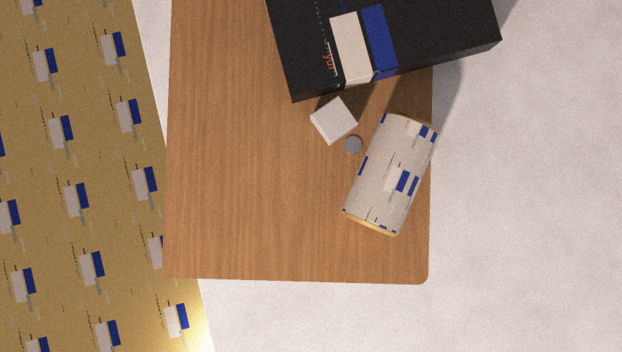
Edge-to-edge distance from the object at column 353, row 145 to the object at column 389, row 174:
1.6 cm
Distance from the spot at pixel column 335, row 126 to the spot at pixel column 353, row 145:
4.5 cm
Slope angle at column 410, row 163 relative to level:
19 degrees
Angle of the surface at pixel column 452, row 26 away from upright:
90 degrees
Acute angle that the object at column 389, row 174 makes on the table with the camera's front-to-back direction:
23 degrees
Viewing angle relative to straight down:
2 degrees
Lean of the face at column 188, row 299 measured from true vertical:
90 degrees
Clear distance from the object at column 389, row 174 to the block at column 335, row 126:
2.0 cm
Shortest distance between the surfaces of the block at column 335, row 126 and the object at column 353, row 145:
0.4 cm
